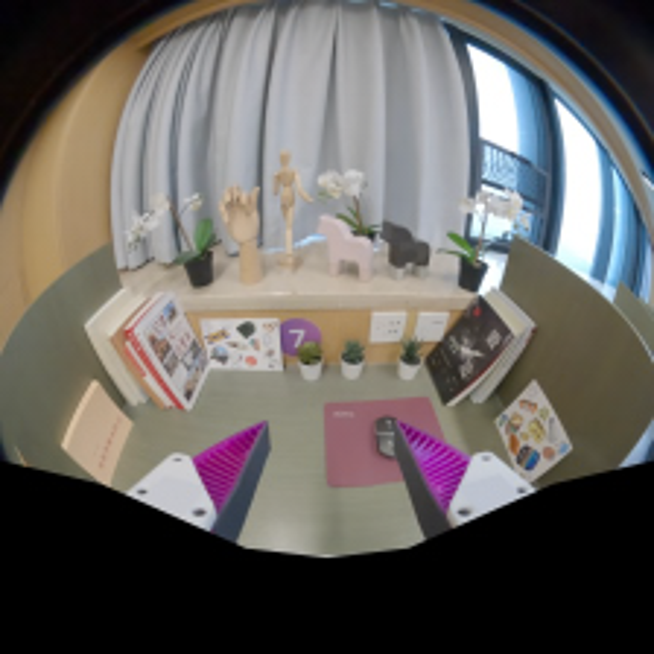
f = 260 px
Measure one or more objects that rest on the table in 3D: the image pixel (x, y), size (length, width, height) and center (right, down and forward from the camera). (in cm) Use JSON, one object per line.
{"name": "small potted succulent", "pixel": [354, 351], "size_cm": [5.1, 3.3, 9.6], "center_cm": [6.6, 9.0, 63.2]}
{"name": "small potted succulent", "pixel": [310, 360], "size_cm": [5.6, 3.5, 9.3], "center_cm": [-3.8, 9.3, 62.9]}

